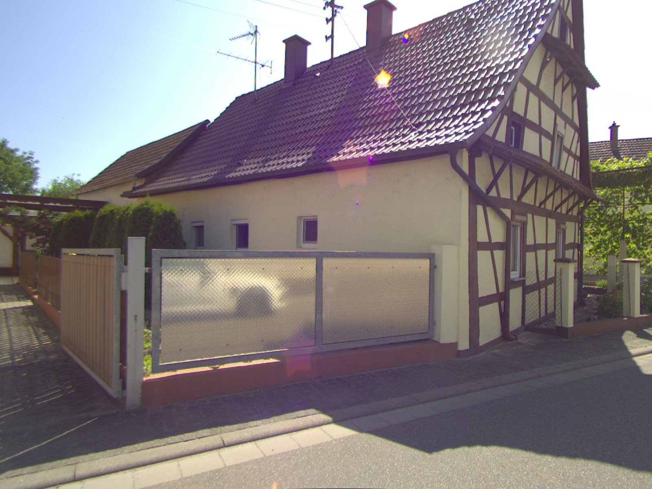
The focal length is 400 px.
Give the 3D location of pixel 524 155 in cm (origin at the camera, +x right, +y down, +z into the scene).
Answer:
(375, -162, 742)

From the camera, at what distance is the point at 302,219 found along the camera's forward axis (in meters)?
8.04

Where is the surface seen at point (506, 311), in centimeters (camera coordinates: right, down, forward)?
(312, 112, 680)

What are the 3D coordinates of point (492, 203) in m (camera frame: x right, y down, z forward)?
(2.58, -0.62, 6.14)

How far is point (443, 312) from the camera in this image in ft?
18.4

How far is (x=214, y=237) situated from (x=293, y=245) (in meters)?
2.83

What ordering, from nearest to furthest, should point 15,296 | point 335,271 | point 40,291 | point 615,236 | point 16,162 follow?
point 335,271 < point 40,291 < point 15,296 < point 615,236 < point 16,162

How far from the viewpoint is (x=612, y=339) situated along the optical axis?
690 centimetres

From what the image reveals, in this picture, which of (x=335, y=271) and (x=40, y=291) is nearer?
(x=335, y=271)

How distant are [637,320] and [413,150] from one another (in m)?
6.50

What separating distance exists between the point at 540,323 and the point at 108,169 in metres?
18.0

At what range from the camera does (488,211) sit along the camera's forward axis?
20.7 feet

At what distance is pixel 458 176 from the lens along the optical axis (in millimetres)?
5671

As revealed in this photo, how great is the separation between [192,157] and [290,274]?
917 centimetres

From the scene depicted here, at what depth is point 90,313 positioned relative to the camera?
14.3 ft

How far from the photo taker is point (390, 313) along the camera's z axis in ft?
17.2

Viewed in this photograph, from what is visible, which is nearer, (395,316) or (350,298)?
(350,298)

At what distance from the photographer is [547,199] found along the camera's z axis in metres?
8.63

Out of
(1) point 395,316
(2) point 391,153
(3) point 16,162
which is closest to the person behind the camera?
(1) point 395,316

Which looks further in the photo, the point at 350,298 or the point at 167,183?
the point at 167,183

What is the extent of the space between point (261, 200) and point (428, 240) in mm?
4054

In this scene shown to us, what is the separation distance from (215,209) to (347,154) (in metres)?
4.52

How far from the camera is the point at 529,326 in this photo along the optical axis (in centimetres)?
740
